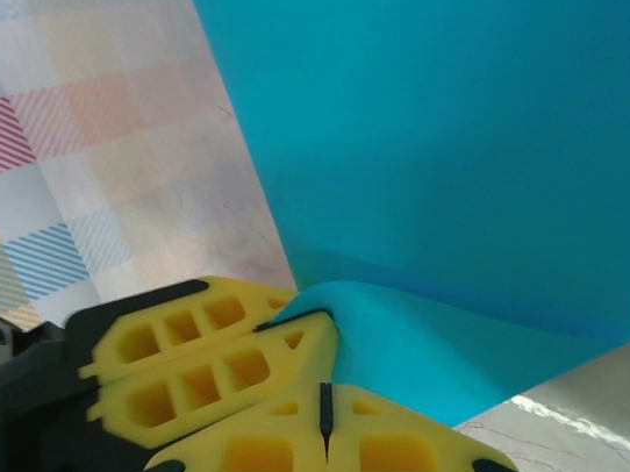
the point at column 625, row 193 depth estimate - 6.1 centimeters
depth reading for the point at column 38, row 299 - 62.7 centimeters
the point at column 408, row 98 distance from viewpoint - 8.4 centimeters
camera proximity the point at column 469, row 143 vs the point at column 14, row 437 - the point at column 469, row 143
the point at column 426, row 427 distance to camera - 7.0 centimeters
the point at column 38, row 299 distance from the point at column 469, row 143 - 69.0 centimeters
measured depth of the point at column 525, row 41 - 6.4 centimeters
direct distance the point at column 525, row 41–the point at column 625, row 193 - 2.5 centimeters
